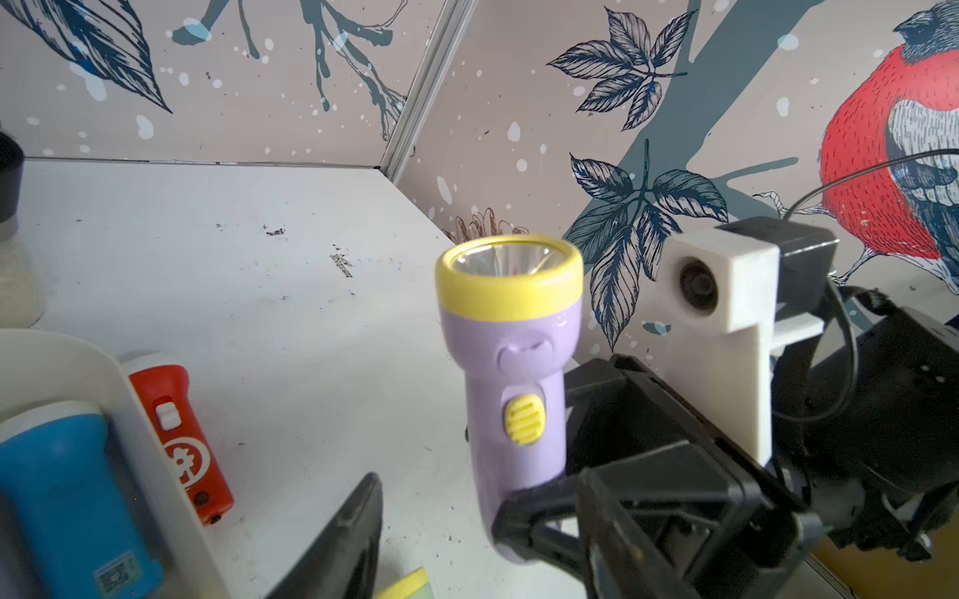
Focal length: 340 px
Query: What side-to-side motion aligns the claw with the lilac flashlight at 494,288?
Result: Right 0.4 centimetres
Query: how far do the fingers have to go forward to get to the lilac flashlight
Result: 1.4 centimetres
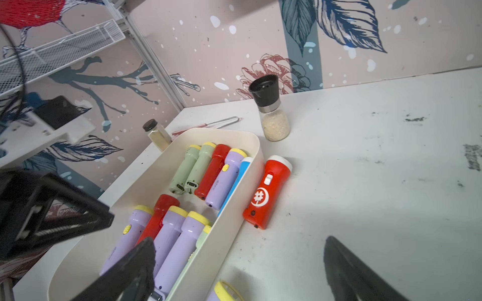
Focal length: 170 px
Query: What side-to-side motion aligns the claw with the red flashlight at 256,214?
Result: Right 2.5 centimetres
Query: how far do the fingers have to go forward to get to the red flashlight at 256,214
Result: 13.0 centimetres
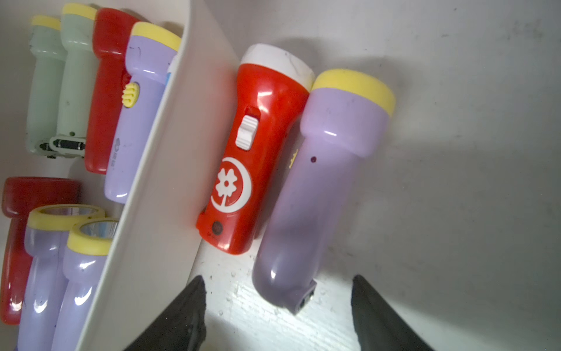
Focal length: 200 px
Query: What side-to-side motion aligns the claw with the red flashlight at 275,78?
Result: Left 0.3 centimetres
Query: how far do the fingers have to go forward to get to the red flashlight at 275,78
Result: 5.2 centimetres
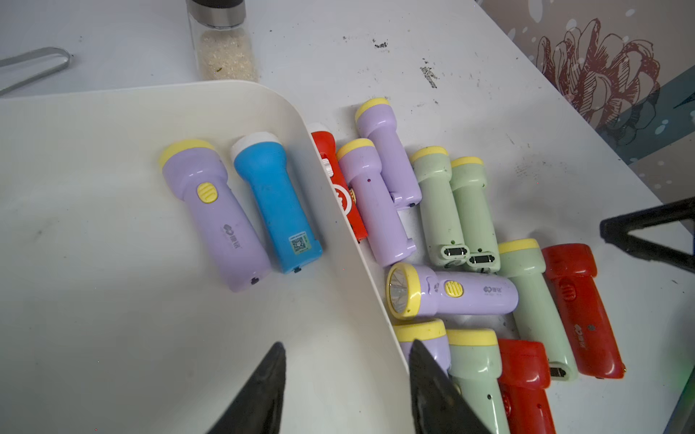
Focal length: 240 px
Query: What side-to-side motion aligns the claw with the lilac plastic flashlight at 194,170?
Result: Left 12.0 centimetres
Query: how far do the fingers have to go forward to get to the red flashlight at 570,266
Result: 14.4 centimetres
